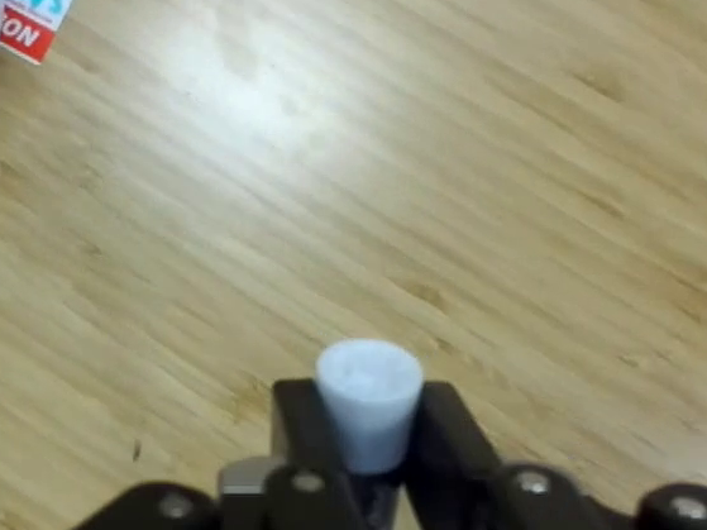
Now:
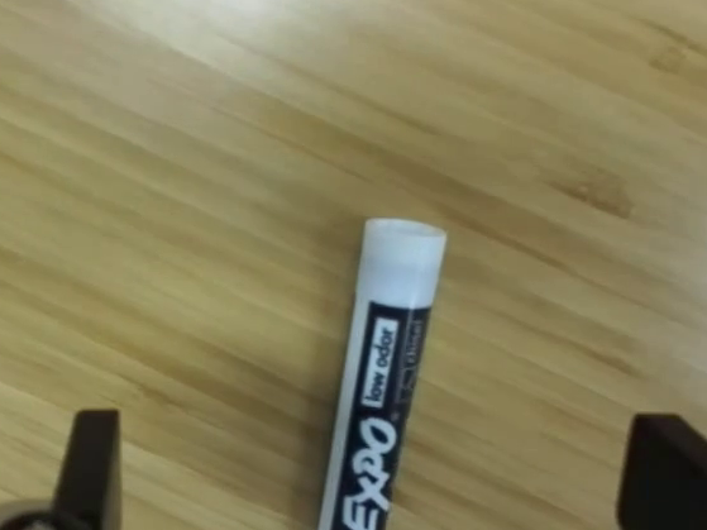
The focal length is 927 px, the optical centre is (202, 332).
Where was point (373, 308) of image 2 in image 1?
moved
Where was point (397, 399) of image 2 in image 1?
moved
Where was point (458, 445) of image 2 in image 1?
[485, 262]
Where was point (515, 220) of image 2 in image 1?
[541, 96]
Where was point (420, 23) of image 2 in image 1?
out of view
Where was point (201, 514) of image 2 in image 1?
[285, 305]
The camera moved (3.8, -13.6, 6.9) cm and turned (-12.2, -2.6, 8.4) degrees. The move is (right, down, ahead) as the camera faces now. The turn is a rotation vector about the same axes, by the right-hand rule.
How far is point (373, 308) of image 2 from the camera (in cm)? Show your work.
In image 1: it moved, so can't triangulate
Estimated depth ≈ 21.8 cm
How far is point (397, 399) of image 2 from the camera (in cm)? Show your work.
In image 1: it moved, so can't triangulate
Estimated depth ≈ 22.4 cm
